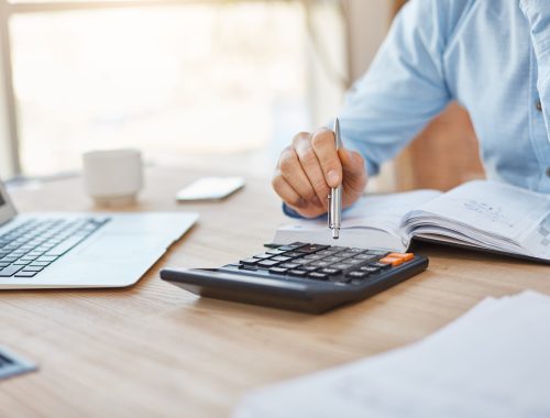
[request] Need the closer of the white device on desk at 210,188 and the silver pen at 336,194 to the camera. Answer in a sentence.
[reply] Of the white device on desk at 210,188 and the silver pen at 336,194, the shallower in depth is the silver pen.
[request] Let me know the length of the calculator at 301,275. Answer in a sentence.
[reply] A ruler laid along the calculator at 301,275 would read about 0.23 m.
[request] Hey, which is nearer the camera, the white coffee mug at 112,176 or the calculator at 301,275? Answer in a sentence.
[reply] Measured from the camera, the closer of the white coffee mug at 112,176 and the calculator at 301,275 is the calculator.
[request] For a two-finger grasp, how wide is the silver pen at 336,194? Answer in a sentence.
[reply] The real width of the silver pen at 336,194 is roughly 0.01 m.
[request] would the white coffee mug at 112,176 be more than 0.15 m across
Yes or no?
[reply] no
